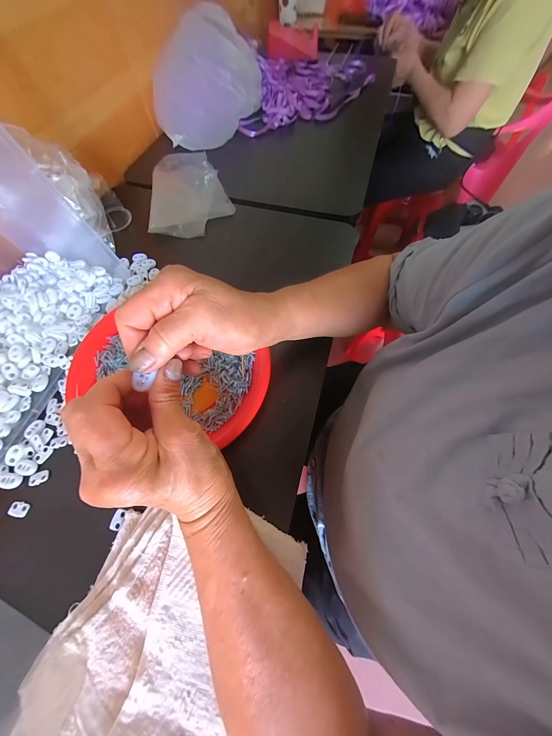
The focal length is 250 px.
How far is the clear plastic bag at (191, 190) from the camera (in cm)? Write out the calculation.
Opposite edges: (150, 208), (235, 208)
Actual size ≈ 15.9 cm
Size in the image = 235 - 150 = 85 px
Distance = focal length · actual size / size in the image = 250 · 15.9 / 85 = 46.8 cm
